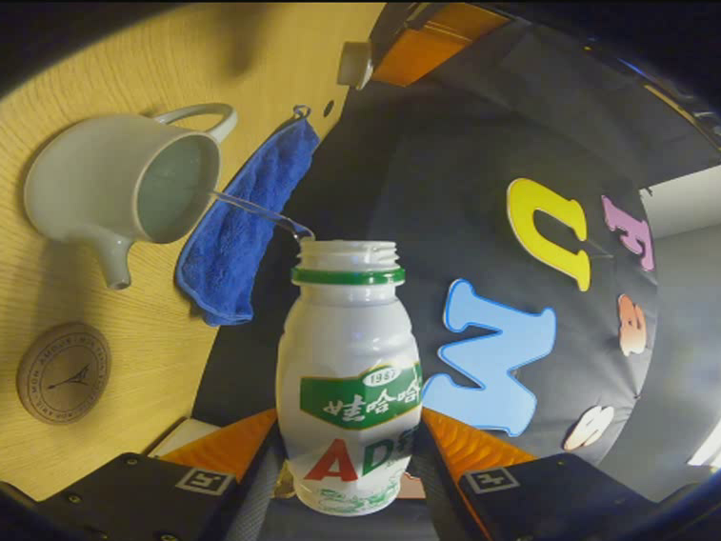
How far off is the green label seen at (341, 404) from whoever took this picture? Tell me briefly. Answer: Maybe 8.8 cm.
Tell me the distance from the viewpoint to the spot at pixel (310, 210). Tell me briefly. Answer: Close to 50.6 cm.
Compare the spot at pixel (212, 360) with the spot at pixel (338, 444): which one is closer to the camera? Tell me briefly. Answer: The spot at pixel (338, 444) is closer to the camera.
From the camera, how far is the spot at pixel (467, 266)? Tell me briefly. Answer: The camera is 49.3 cm from the spot at pixel (467, 266).
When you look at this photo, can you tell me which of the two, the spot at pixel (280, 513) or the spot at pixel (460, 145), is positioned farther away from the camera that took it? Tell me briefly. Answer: The spot at pixel (460, 145), I'd say.
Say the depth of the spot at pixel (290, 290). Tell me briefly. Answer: About 46.9 cm.
